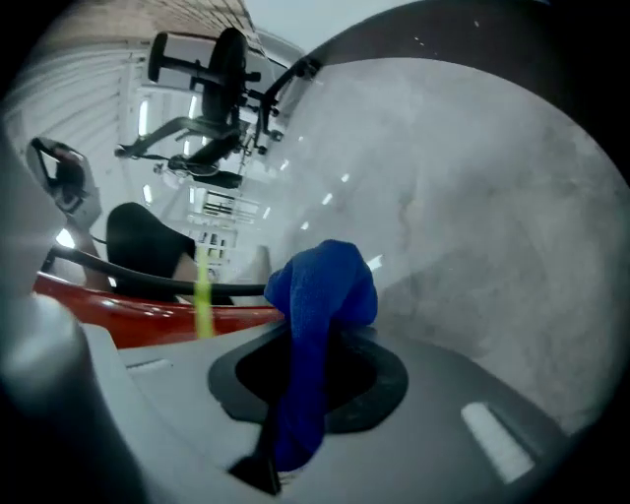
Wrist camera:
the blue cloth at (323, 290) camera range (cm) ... 8.7
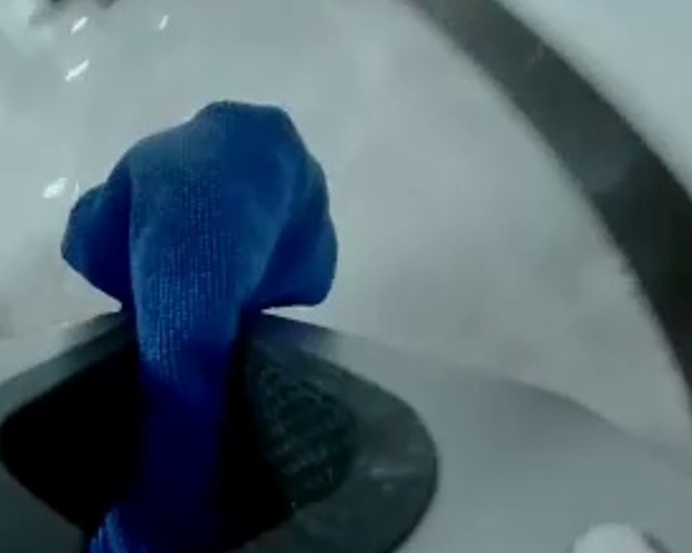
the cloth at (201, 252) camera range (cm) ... 8.6
